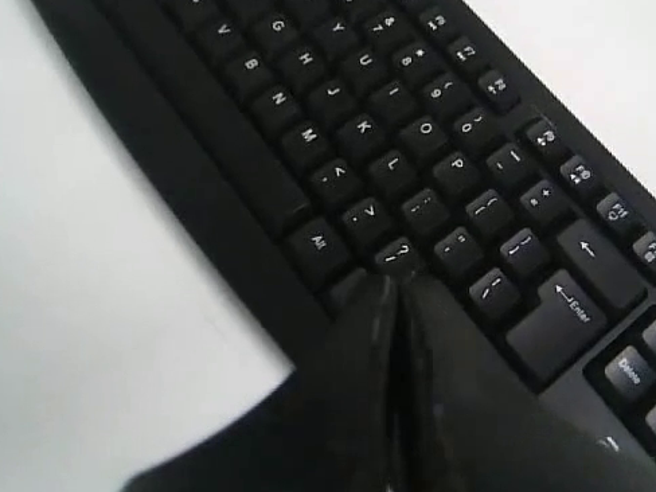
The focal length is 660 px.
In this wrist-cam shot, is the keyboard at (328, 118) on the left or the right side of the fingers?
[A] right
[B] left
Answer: B
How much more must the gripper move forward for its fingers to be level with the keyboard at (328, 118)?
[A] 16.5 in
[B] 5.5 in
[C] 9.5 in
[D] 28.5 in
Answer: B
